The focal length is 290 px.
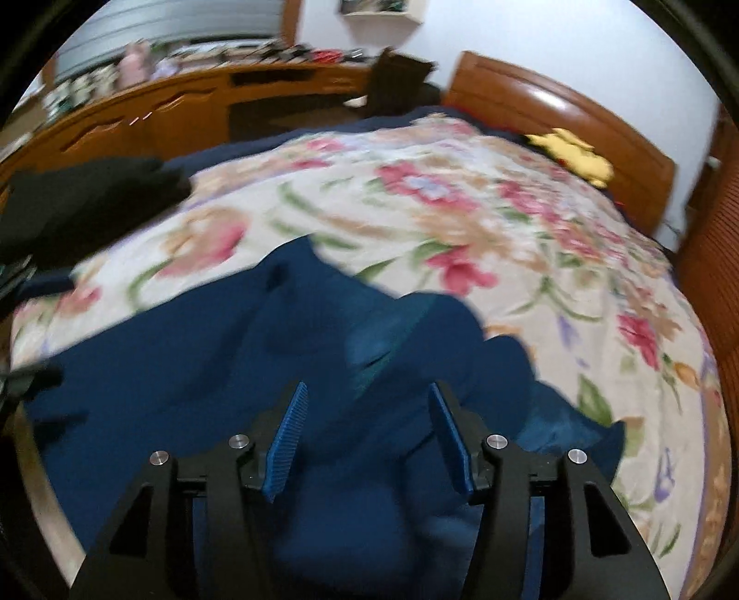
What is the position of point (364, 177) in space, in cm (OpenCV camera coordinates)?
(-0.5, -24.2, 47.3)

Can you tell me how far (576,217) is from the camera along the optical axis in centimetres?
64.1

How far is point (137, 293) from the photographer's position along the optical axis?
0.23 metres

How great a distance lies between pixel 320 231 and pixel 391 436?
0.26m

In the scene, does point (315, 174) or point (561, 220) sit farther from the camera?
point (561, 220)

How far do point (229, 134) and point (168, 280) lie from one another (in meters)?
1.04

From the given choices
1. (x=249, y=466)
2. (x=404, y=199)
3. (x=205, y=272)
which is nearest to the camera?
(x=249, y=466)

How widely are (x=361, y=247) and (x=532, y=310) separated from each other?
22.4 centimetres

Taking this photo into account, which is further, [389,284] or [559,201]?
[559,201]

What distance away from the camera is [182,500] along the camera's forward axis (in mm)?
51

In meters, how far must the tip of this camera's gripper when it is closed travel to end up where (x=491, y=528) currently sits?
0.09

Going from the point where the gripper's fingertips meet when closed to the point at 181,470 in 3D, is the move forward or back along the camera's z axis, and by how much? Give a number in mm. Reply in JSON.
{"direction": "back", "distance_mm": 71}

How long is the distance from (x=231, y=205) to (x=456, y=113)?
55.54 inches

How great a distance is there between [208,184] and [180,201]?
67 mm

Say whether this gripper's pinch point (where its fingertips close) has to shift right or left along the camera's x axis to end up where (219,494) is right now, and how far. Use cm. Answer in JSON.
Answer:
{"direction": "left", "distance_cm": 3.5}

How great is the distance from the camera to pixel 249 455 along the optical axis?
6.7 cm

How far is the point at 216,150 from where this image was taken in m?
0.50

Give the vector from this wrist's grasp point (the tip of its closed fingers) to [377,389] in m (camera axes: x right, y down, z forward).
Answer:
(0.005, 0.011, 0.043)

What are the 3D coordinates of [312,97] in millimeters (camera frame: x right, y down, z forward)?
(-276, -1075, 1110)

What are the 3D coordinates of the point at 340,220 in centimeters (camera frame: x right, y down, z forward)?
(-3.5, -12.0, 36.1)

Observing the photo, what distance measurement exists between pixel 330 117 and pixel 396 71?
1.415 feet

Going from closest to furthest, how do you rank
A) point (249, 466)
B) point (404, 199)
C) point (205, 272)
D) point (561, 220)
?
point (249, 466) < point (205, 272) < point (404, 199) < point (561, 220)

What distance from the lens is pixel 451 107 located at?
1324mm

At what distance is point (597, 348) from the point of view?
11.27 inches

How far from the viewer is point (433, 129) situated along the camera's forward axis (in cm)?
98.2

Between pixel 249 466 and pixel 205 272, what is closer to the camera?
pixel 249 466

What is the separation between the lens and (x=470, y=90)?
121.5 cm
